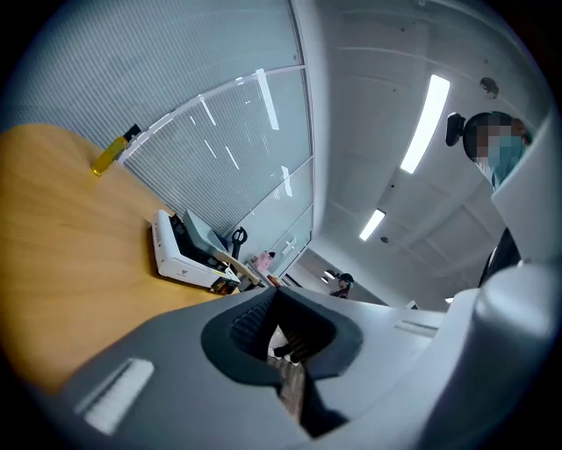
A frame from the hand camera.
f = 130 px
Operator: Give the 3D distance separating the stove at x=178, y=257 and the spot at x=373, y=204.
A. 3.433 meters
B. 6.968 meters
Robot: A. 3.433 meters
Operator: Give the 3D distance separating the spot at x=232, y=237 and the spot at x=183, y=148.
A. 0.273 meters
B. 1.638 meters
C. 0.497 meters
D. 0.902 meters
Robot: D. 0.902 meters
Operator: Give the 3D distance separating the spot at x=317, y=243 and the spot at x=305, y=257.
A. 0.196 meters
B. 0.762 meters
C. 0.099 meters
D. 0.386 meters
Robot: B. 0.762 meters
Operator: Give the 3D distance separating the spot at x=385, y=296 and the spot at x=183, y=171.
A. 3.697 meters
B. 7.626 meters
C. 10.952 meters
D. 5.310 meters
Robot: D. 5.310 meters
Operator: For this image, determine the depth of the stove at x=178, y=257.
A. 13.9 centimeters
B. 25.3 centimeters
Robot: B. 25.3 centimeters
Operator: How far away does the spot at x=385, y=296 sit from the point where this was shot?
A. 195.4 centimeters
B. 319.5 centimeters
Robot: B. 319.5 centimeters
